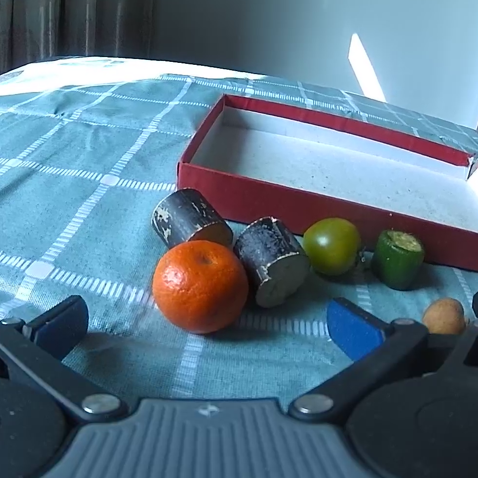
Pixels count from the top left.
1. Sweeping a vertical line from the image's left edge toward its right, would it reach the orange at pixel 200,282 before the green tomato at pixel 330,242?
Yes
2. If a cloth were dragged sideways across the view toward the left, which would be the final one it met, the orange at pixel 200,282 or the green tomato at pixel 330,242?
The orange
